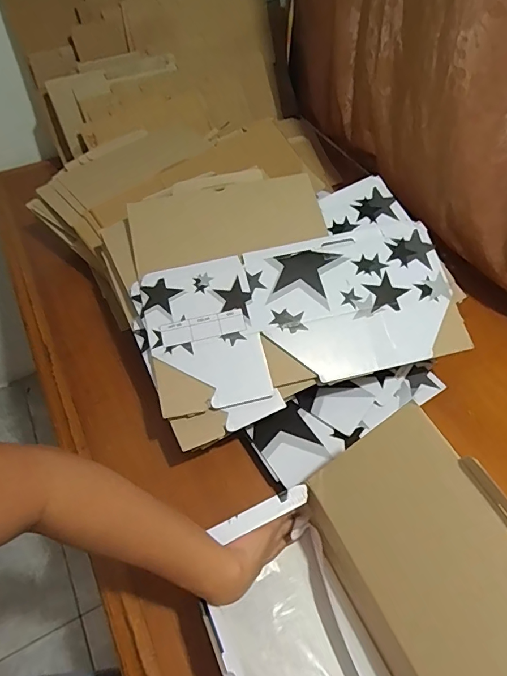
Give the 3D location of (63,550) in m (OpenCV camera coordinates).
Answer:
(-0.501, 0.561, 1.162)

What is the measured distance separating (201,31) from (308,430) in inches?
31.40

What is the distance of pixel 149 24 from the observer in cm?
82.4

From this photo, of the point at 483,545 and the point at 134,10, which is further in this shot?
the point at 134,10

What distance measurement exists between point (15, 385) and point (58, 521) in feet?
4.304

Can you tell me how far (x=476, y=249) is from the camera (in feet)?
2.383

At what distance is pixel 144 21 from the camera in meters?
0.825

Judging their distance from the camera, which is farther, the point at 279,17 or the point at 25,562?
the point at 25,562

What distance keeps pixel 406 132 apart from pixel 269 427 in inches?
21.64

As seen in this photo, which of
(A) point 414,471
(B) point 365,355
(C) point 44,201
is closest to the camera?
(A) point 414,471

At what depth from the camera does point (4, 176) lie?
94.4 cm

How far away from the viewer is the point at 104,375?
660 millimetres

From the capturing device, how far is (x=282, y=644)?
18.19 inches

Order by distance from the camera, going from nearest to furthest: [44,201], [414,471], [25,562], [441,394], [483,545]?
[483,545] → [414,471] → [441,394] → [44,201] → [25,562]

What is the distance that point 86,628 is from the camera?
1079 mm

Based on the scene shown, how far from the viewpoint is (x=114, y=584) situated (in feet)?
1.604

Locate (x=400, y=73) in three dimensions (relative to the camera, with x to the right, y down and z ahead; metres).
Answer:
(0.231, -0.416, 0.693)

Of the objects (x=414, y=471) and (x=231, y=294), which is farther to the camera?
(x=231, y=294)

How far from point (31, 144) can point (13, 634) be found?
1131 mm

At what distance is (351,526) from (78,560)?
1003 millimetres

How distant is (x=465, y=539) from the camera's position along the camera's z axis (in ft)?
1.226

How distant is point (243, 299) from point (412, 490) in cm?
30.7

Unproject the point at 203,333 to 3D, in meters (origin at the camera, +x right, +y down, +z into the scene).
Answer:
(-0.065, -0.005, 0.569)
